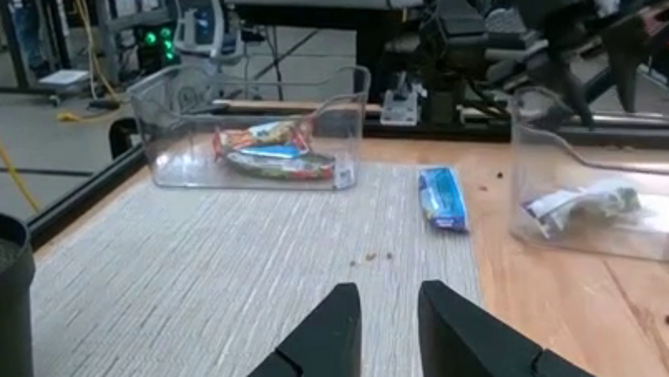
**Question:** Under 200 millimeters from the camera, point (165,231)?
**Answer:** no

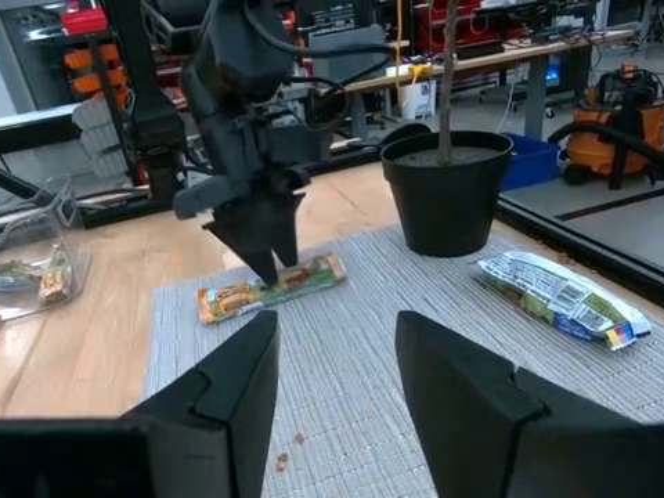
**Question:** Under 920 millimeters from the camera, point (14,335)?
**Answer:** yes

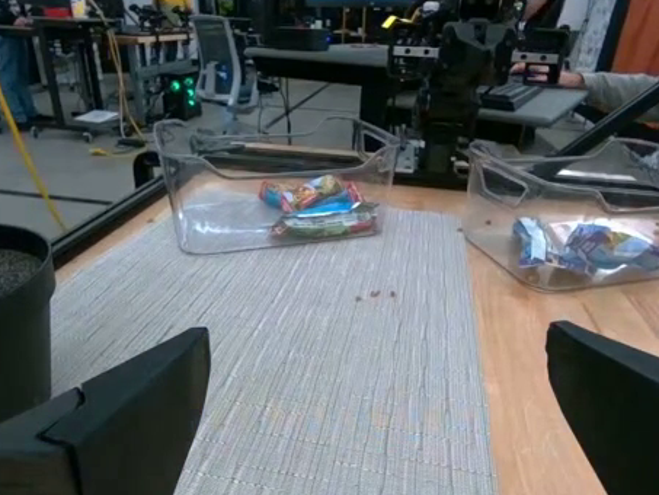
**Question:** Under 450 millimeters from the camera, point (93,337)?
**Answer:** yes

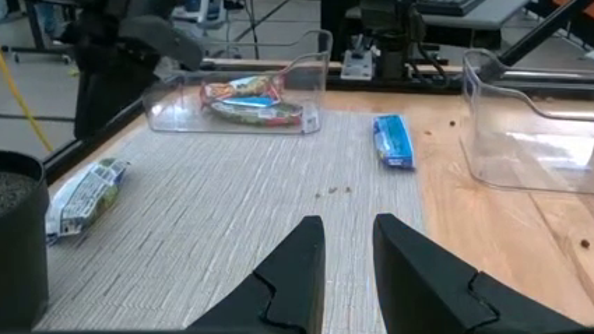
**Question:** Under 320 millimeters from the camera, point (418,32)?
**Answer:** no

